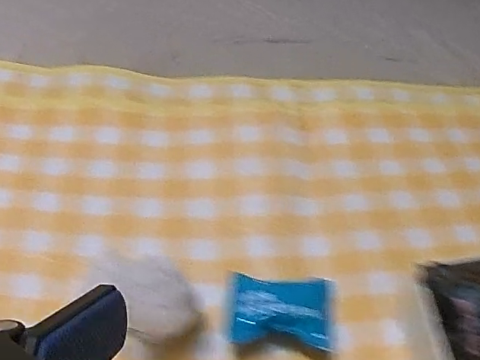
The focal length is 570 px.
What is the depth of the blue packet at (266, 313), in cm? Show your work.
Physical size ≈ 6.3 cm
Edges: (228, 311), (331, 317)
Size in the image = sqrt((331 - 228)^2 + (317 - 311)^2) = 103 px
Distance from the camera = focal length * physical size / size in the image = 570 * 6.3 / 103 = 34.9 cm
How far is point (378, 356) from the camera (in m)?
0.335
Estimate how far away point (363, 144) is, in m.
0.495
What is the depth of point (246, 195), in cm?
43.1
